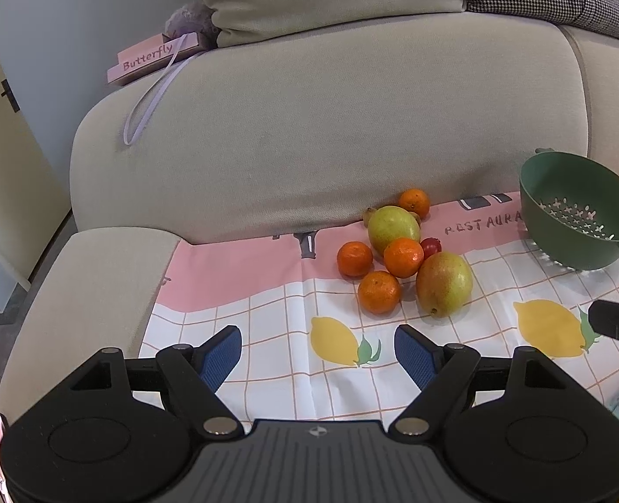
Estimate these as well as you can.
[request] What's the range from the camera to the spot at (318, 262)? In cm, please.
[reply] 41 cm
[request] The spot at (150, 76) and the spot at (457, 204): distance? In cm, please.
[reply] 54 cm
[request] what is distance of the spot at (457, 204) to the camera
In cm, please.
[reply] 46 cm
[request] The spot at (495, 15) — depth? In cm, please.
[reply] 37 cm
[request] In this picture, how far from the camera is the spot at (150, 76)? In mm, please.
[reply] 439 mm
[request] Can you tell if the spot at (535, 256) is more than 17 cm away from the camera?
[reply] Yes
